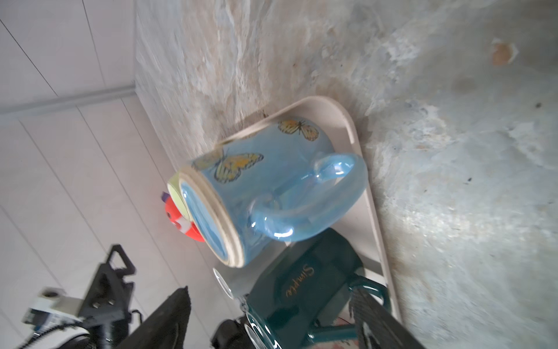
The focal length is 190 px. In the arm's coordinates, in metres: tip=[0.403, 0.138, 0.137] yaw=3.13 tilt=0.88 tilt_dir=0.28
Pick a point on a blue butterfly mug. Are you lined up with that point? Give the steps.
Blue butterfly mug: at (272, 180)
Spot straight below the gripper: (375, 193)
Error right in the picture ~ -0.046 m
Error up in the picture ~ 0.017 m
Picture right, in the arm's axes = (cos(yaw), sin(yaw)) = (cos(3.13), sin(3.13)) = (-1.000, 0.012)
Picture up, in the arm's axes = (-sin(yaw), cos(yaw)) = (-0.012, -1.000)
Move = error right * picture right + error up * picture up = -0.046 * (-1.000, 0.012) + 0.017 * (-0.012, -1.000) = (0.046, -0.018) m
Target = tip + move = (0.403, 0.138) + (0.046, -0.018) = (0.449, 0.120) m
Distance to move = sqrt(0.046**2 + (-0.018)**2) = 0.049 m
Lined up (within 0.02 m)? 0.049 >= 0.02, so no
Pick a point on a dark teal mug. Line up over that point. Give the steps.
Dark teal mug: at (308, 290)
Spot straight below the gripper: (375, 193)
Error right in the picture ~ -0.007 m
Error up in the picture ~ -0.086 m
Picture right, in the arm's axes = (cos(yaw), sin(yaw)) = (cos(3.13), sin(3.13)) = (-1.000, 0.012)
Picture up, in the arm's axes = (-sin(yaw), cos(yaw)) = (-0.012, -1.000)
Move = error right * picture right + error up * picture up = -0.007 * (-1.000, 0.012) + (-0.086) * (-0.012, -1.000) = (0.008, 0.086) m
Target = tip + move = (0.403, 0.138) + (0.008, 0.086) = (0.411, 0.224) m
Distance to move = sqrt(0.008**2 + 0.086**2) = 0.086 m
Lined up before moving (within 0.02 m)? 0.086 >= 0.02, so no
